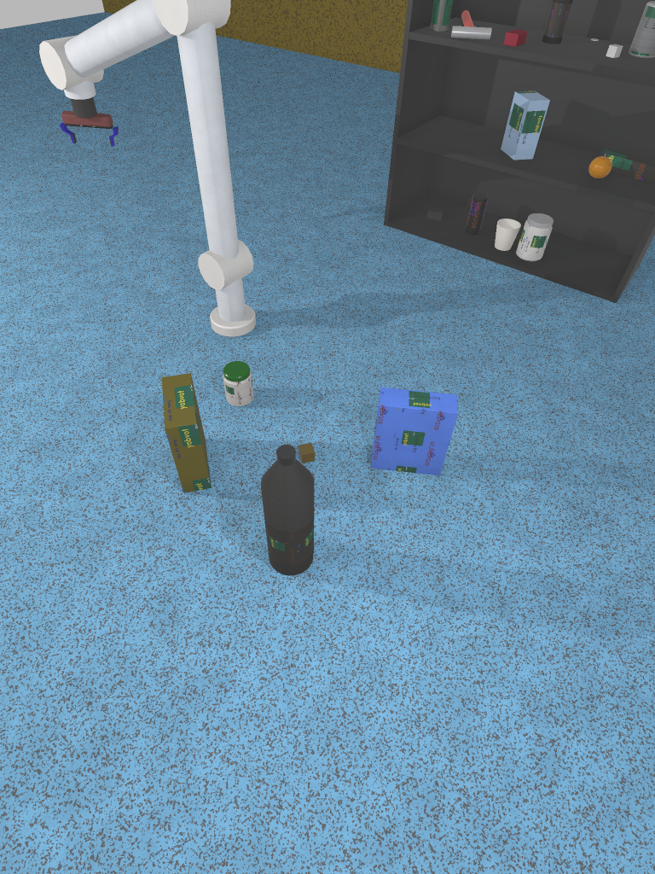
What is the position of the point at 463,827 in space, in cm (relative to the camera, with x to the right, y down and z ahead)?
(19.4, 55.5, 74.4)

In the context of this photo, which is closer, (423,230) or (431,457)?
(431,457)

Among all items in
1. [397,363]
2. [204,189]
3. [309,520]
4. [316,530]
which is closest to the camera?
[309,520]

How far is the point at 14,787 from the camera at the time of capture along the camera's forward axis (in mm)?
763

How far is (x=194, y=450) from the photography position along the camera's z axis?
3.406 ft

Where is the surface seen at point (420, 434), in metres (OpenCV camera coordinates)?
(0.194, -0.006, 1.085)

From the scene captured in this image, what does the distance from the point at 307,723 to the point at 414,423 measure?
0.575m

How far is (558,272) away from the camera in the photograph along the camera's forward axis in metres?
1.757

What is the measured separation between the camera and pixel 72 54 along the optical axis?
4.074 feet

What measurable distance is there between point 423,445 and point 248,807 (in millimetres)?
702

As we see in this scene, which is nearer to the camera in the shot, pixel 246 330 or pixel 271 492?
pixel 271 492

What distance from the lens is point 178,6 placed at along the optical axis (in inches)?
37.80

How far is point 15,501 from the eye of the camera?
3.610ft

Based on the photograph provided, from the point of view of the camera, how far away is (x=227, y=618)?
0.942 metres

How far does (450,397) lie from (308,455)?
33.7 centimetres

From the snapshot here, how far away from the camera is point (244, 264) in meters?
1.386

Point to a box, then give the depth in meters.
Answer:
(185, 432), 0.996 meters

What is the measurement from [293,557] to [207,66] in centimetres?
98.3
